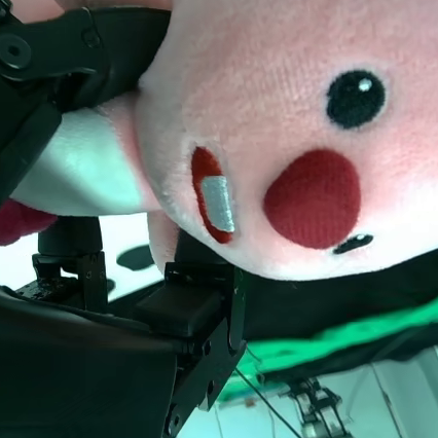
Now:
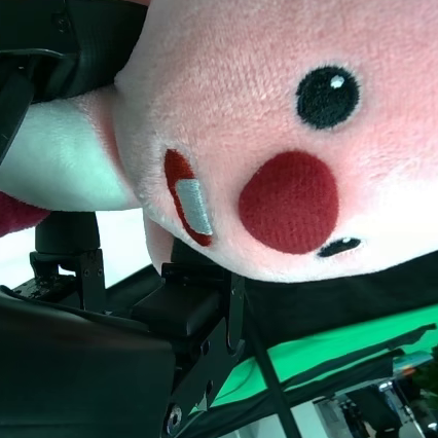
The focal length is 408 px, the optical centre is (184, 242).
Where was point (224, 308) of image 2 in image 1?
on the gripper
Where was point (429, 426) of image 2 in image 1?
out of view
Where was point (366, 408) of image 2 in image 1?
out of view
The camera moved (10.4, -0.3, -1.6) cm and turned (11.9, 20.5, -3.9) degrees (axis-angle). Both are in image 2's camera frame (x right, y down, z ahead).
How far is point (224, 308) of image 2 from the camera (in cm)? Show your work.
Same point in image 1: it moves with the camera, so can't triangulate
Estimated depth ≈ 12.1 cm
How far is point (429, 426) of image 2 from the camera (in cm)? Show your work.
Same point in image 1: out of view, so can't triangulate
Estimated depth ≈ 550.6 cm
